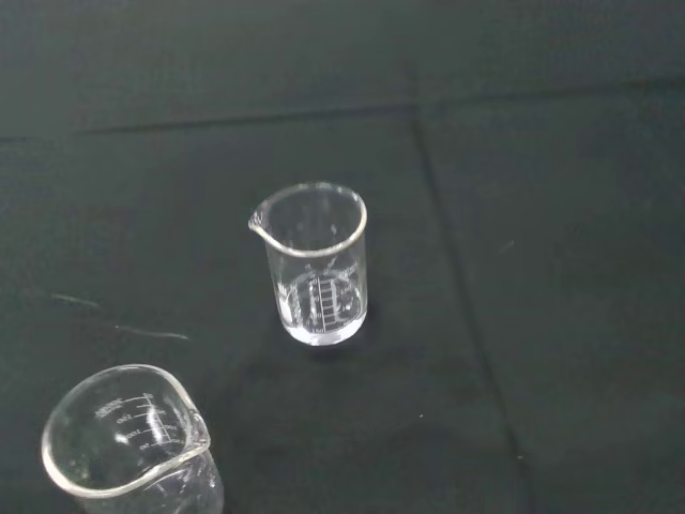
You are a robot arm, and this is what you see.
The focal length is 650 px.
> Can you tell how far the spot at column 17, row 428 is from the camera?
42.7 cm
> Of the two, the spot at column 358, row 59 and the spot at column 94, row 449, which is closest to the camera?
the spot at column 94, row 449
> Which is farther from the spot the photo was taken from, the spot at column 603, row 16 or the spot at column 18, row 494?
the spot at column 603, row 16
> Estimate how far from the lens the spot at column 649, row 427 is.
40.4 cm
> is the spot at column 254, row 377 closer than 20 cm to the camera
no
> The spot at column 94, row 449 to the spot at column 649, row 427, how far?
32.2 cm
